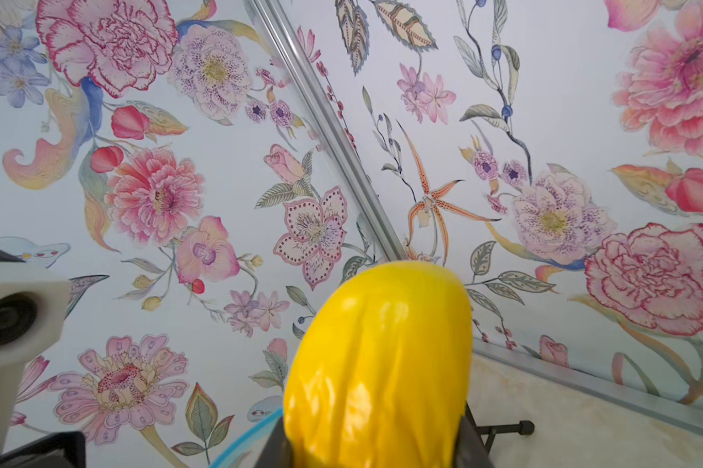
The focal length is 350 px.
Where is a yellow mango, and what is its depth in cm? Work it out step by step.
Location: (375, 389)
Edges: (284, 410), (461, 416)
Apparent span = √((461 - 284)² + (416 - 410)²) = 177 px
Actual span ≈ 4.1 cm
Depth = focal length × actual span / apparent span = 350 × 4.1 / 177 = 8.1 cm
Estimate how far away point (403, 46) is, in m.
0.437
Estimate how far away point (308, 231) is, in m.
0.642
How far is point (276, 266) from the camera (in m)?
0.611
